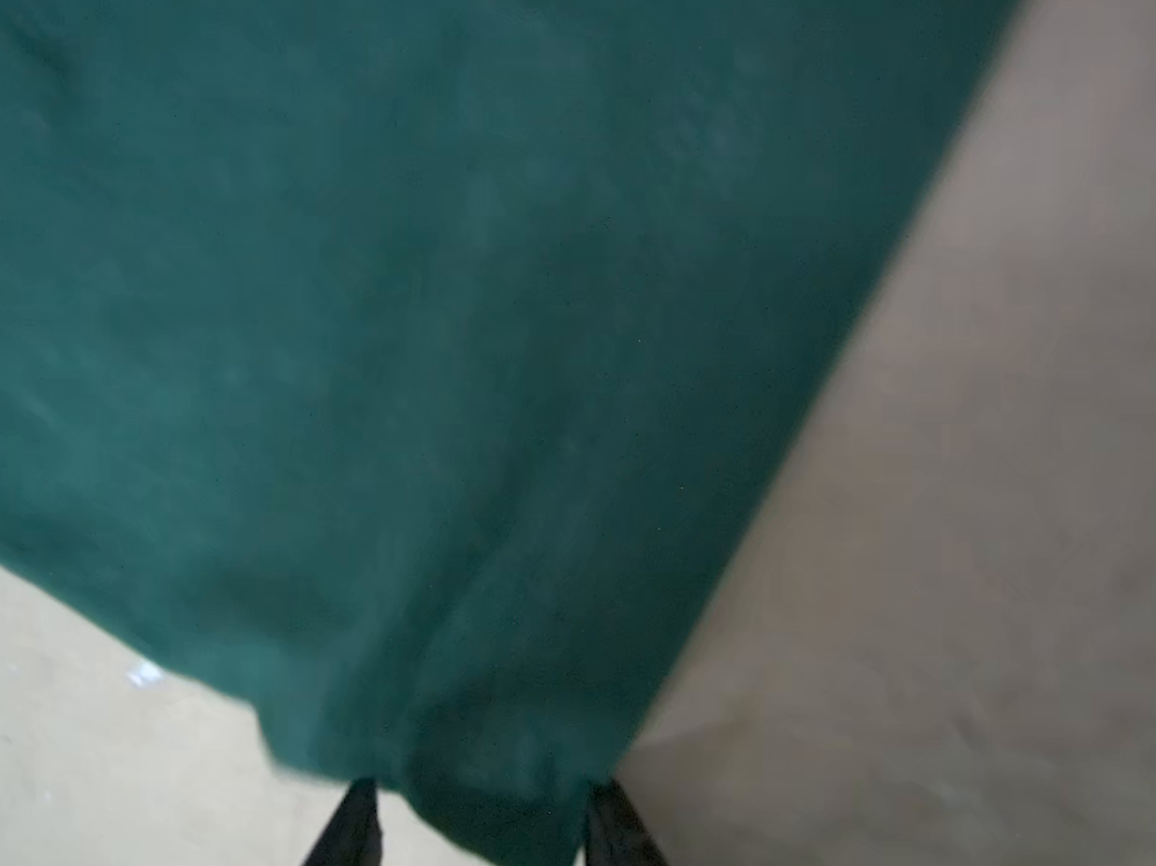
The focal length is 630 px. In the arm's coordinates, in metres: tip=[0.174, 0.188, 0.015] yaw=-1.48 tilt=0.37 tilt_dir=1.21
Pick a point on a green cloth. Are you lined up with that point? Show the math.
Green cloth: at (314, 269)
Where the gripper would land: (493, 790)
Error right in the image ≈ -0.023 m
Error up in the image ≈ 0.075 m
Image right, in the arm's axes = (cos(yaw), sin(yaw)) = (cos(-1.48), sin(-1.48)) = (0.091, -0.996)
Image up, in the arm's axes = (-sin(yaw), cos(yaw)) = (0.996, 0.091)
Move = error right * image right + error up * image up = -0.023 * (0.091, -0.996) + 0.075 * (0.996, 0.091) = (0.073, 0.030) m
Goal = tip + move = (0.174, 0.188) + (0.073, 0.030) = (0.247, 0.218) m
Length of the move = sqrt(0.073^2 + 0.030^2) = 0.079 m
Lined up (within 0.02 m)? 0.079 >= 0.02, so no
